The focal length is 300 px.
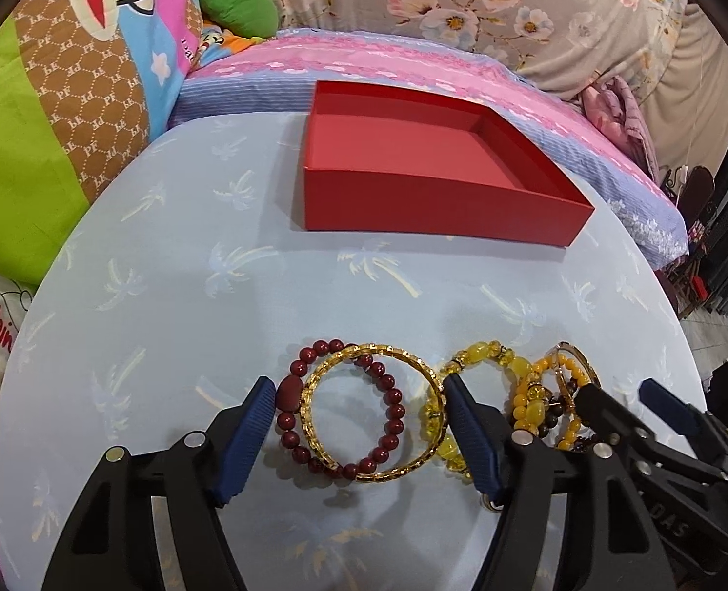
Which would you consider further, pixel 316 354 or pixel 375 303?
pixel 375 303

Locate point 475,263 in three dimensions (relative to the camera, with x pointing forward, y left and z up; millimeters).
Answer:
(202, -79, 23)

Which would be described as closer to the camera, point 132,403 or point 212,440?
point 212,440

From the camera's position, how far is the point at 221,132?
29.0 centimetres

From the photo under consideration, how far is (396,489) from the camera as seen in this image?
0.371ft

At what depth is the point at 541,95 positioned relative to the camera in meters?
0.786

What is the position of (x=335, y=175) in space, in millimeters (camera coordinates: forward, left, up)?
(164, 16, 70)

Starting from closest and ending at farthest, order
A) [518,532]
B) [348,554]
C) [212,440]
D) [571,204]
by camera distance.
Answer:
1. [518,532]
2. [212,440]
3. [348,554]
4. [571,204]

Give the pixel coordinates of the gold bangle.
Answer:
(373, 412)

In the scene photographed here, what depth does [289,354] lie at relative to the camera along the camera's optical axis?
0.145 m

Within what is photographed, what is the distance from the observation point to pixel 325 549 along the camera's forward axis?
92 mm

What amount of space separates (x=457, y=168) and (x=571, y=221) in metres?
0.131

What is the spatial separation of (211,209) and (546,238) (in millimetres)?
277

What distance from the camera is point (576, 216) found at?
0.202 meters

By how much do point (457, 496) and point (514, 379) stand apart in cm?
7.4

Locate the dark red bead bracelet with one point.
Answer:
(344, 412)

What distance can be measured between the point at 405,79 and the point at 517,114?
211 millimetres

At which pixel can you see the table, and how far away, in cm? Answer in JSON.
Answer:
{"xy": [161, 324], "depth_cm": 14.2}

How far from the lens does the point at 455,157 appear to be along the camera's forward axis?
0.304 metres

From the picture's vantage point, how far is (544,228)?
21.5 cm
